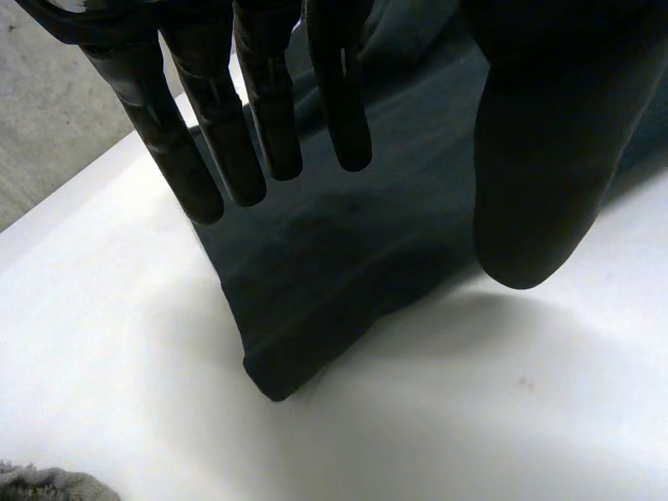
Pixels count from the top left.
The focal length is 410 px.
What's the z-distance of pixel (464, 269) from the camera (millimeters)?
140 mm
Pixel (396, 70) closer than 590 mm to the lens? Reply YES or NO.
YES
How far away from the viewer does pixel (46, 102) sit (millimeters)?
530 mm
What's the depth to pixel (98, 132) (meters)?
0.583 m
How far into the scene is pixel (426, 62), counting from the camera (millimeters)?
237 mm
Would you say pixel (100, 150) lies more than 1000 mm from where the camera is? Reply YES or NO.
NO
